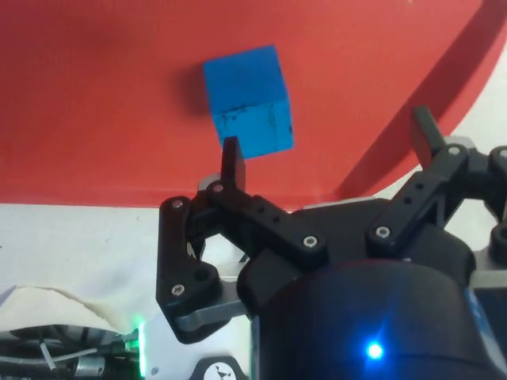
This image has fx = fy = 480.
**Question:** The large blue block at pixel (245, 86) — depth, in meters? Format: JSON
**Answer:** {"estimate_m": 0.29}

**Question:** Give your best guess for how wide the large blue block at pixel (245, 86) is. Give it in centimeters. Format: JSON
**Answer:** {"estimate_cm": 5}

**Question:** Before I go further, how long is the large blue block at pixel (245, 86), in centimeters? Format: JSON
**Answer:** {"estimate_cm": 7}

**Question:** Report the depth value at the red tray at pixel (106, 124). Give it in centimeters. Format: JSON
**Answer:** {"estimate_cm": 35}

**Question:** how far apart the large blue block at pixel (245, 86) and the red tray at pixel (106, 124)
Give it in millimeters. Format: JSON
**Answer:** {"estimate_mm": 118}

